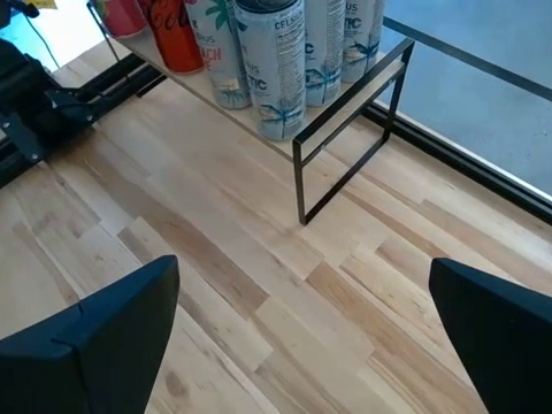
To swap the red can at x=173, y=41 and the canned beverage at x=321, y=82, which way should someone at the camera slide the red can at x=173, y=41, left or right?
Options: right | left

right

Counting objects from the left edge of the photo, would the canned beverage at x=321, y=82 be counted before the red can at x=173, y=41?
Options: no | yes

no

